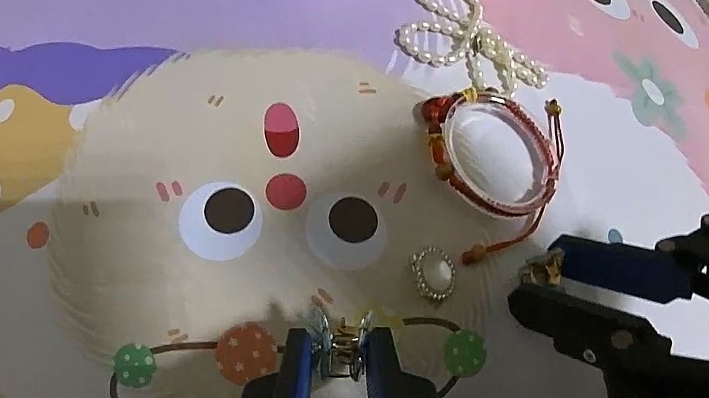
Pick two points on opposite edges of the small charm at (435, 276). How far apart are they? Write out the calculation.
True size ≈ 2.0 cm
Edges: (427, 247), (442, 301)
Size in pixels = √((442 − 427)² + (301 − 247)²) = 56 px
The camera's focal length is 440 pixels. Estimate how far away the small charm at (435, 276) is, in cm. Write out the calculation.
Depth = focal length × true size / size in pixels = 440 × 2.0 / 56 = 15.7 cm
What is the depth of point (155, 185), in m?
0.151
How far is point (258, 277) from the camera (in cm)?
14.5
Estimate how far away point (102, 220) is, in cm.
14.4
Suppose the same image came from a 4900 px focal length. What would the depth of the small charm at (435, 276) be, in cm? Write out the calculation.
Depth = focal length × true size / size in pixels = 4900 × 2.0 / 56 = 175.0 cm
